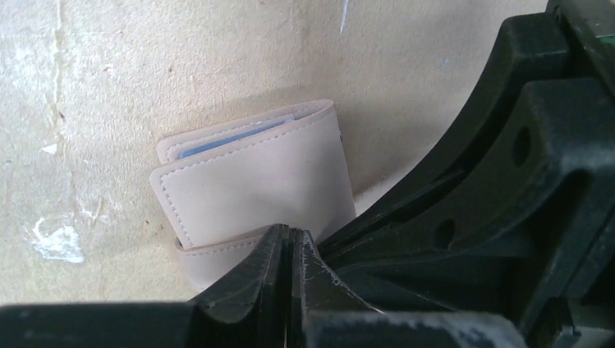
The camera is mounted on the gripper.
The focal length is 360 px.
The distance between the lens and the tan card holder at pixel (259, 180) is fourteen centimetres.
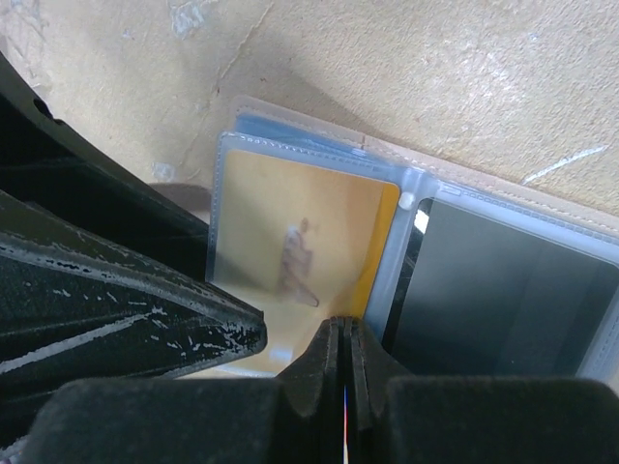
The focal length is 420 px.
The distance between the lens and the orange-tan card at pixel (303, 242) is thirteen centimetres.
